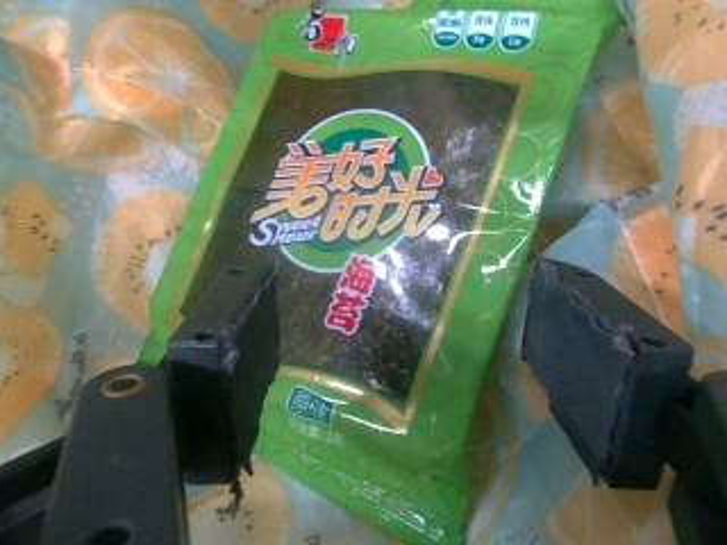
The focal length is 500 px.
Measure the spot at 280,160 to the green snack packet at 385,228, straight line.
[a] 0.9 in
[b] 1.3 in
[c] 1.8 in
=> [c] 1.8 in
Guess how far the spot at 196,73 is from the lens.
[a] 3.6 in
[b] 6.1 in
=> [b] 6.1 in
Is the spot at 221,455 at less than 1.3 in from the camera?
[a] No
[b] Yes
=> [a] No
